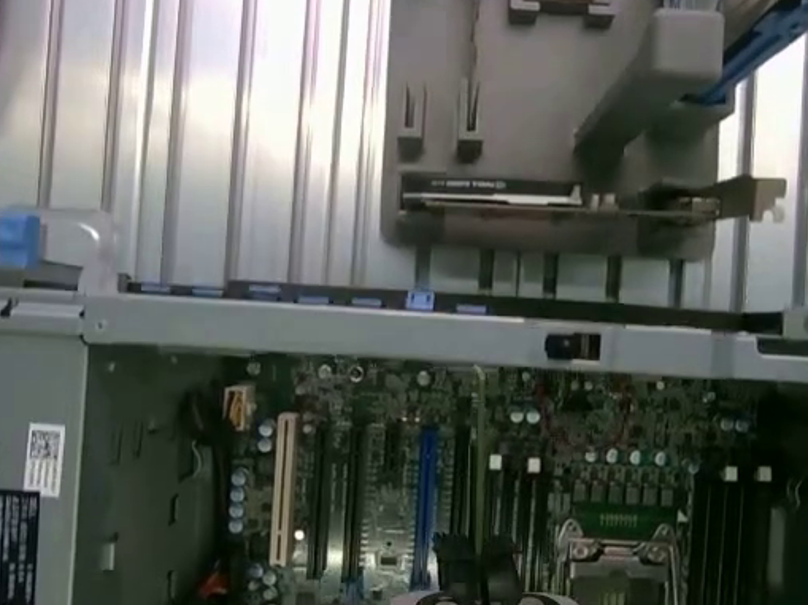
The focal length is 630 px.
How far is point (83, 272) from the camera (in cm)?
24.6
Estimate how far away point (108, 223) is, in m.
0.256
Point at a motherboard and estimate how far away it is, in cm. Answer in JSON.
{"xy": [367, 459], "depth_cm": 36.9}
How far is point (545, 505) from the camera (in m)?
0.368
